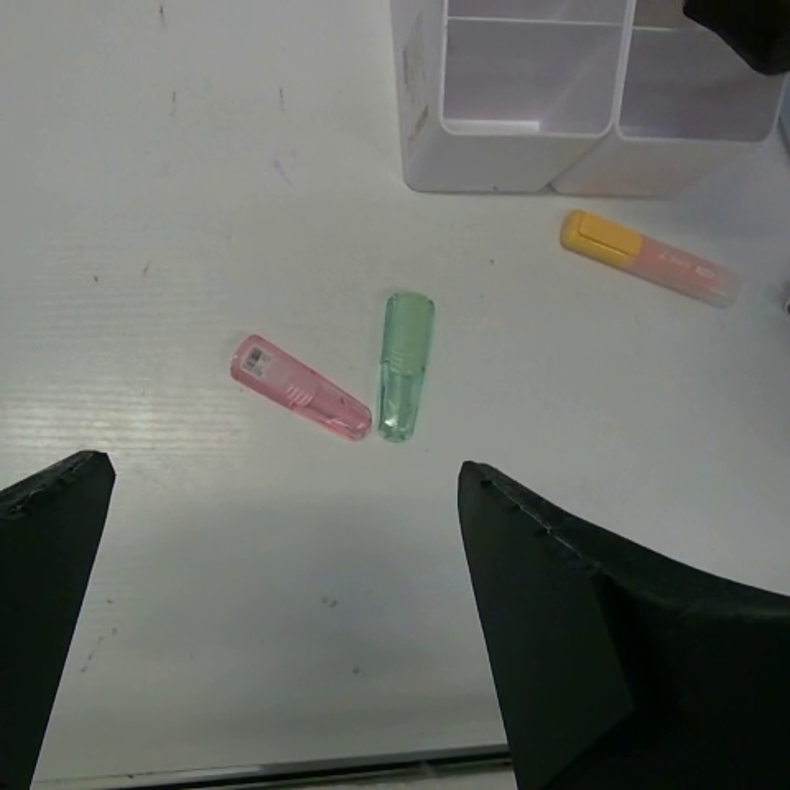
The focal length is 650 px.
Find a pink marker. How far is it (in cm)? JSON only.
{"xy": [264, 369], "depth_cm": 35.3}
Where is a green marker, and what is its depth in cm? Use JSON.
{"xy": [410, 311], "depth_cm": 36.9}
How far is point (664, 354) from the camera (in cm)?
40.0
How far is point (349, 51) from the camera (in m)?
0.396
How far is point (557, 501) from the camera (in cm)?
38.0
